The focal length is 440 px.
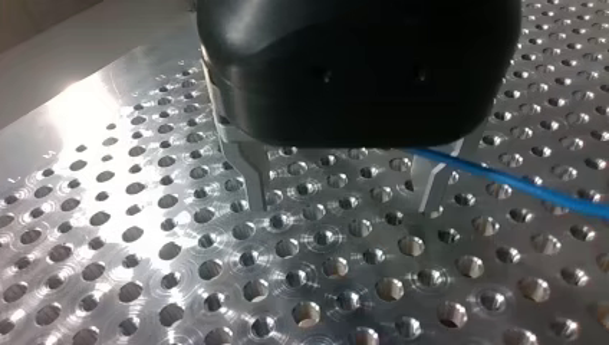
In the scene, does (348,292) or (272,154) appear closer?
(348,292)

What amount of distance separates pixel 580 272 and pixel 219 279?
0.120 metres

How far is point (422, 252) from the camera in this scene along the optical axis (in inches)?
6.03

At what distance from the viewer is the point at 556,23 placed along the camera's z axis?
0.264 meters

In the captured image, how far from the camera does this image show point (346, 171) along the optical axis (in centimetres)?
18.8

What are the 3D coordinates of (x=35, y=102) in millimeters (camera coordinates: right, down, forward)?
(-1066, -323, 1701)

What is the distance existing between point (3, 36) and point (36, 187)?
2401 millimetres

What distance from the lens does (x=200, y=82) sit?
0.259 m

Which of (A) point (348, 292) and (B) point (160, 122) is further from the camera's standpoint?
(B) point (160, 122)

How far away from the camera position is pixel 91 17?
2.318 m

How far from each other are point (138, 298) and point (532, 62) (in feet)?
0.731

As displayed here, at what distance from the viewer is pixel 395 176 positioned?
183mm

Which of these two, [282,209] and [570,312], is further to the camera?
[282,209]

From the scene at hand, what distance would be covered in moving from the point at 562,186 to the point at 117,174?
7.50 inches

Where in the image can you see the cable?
[517, 184]

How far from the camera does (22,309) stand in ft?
0.507

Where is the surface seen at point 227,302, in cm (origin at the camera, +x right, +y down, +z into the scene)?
(-2.8, 3.9, 14.7)

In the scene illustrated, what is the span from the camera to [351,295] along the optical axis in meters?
0.145
